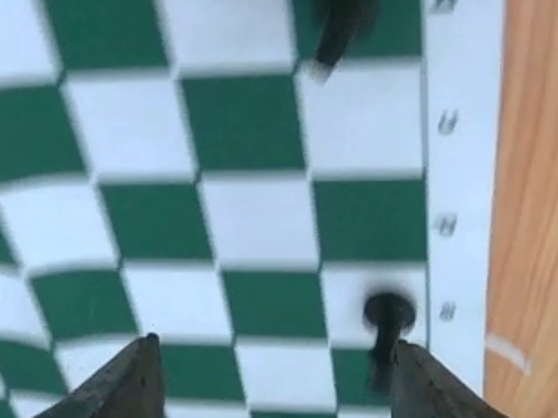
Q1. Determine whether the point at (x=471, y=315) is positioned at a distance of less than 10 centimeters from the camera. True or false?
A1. False

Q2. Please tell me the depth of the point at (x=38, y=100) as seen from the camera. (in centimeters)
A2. Approximately 25.2 centimeters.

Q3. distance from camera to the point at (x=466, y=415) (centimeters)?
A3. Around 10.2 centimeters.

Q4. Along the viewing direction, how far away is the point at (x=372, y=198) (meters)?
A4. Estimated at 0.253 meters.

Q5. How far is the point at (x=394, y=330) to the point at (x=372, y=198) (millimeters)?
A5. ~52 millimeters

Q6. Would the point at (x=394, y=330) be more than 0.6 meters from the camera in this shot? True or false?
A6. False

